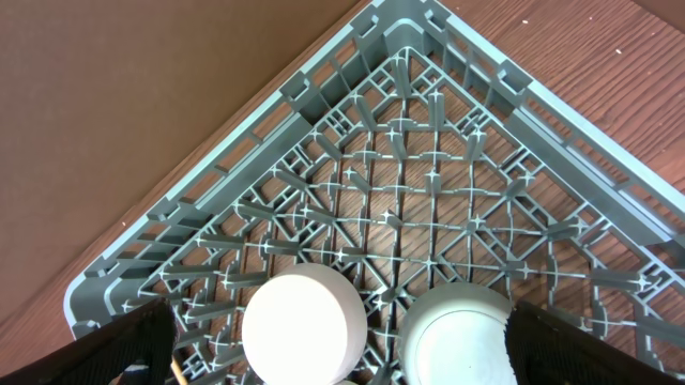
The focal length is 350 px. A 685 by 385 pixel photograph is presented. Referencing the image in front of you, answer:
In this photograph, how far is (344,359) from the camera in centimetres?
29.3

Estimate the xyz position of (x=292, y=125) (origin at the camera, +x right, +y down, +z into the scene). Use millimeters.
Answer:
(-53, -73, 390)

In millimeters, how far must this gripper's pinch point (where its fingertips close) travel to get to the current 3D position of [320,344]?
224

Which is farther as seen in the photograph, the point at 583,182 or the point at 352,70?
the point at 352,70

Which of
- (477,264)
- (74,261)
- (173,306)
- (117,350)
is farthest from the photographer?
(74,261)

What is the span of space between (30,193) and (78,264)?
6.67 inches

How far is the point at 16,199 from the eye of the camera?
374 millimetres

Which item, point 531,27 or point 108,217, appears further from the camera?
point 108,217

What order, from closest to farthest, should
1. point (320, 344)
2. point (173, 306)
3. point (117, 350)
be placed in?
1. point (117, 350)
2. point (320, 344)
3. point (173, 306)

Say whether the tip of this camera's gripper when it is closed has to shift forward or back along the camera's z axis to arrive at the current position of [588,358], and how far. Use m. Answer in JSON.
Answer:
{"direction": "back", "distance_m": 0.030}

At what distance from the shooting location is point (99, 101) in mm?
348

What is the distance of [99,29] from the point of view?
0.30m

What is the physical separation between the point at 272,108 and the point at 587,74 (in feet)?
1.09

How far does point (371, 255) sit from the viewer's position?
38.1 cm

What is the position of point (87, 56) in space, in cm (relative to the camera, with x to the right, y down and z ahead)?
(-22.8, -12.2, 31.0)

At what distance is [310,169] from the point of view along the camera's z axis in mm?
413

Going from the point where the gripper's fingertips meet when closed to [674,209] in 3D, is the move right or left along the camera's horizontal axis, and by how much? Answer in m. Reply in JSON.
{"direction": "right", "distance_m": 0.232}

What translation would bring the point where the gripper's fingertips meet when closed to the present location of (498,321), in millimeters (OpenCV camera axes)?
(121, 64, 167)

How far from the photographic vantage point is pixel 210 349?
0.42 meters

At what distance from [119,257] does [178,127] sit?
0.17 m

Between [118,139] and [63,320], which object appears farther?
[63,320]

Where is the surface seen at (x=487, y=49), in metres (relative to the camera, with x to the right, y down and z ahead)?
(0.126, -0.121, 0.295)

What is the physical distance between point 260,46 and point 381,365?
1.273 ft

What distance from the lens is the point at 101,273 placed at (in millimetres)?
386

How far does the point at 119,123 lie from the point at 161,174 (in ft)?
0.38

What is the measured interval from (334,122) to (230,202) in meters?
0.16

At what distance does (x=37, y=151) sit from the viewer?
34.8 cm
